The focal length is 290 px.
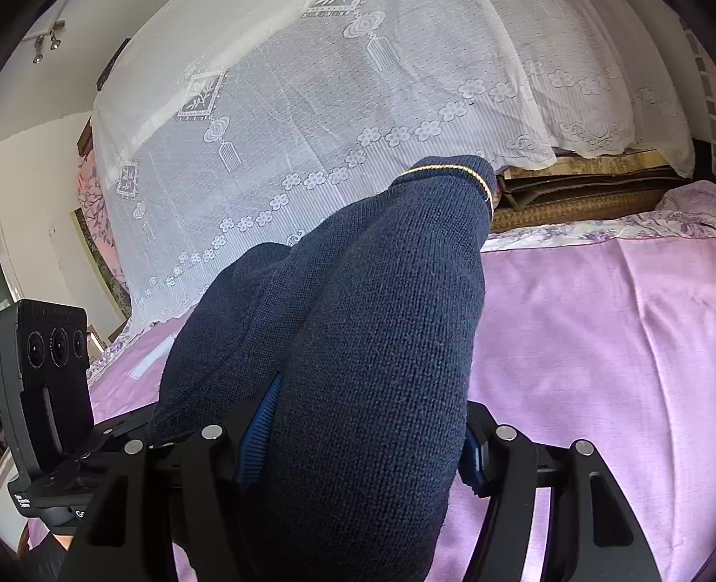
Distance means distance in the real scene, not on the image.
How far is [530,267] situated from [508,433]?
30.6 centimetres

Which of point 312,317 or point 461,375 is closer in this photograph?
point 461,375

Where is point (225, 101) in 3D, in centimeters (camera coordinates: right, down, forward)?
(-34.0, -49.2, 55.9)

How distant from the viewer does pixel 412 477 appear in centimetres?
6.2

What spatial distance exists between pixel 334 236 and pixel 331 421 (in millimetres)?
99

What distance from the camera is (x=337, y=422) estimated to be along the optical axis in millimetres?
74

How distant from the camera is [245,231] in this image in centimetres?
71.6

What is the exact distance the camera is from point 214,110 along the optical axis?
57.4 cm

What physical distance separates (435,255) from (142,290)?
1158 mm

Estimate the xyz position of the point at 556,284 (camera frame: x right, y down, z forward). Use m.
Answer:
(0.232, -0.011, 0.277)

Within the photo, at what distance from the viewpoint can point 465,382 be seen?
83 millimetres

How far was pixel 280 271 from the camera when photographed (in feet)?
0.526

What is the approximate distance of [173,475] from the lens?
59 millimetres

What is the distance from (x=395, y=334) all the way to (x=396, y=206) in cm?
6.6

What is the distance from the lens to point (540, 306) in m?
0.274

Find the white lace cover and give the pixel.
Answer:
(311, 125)

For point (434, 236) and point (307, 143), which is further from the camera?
point (307, 143)
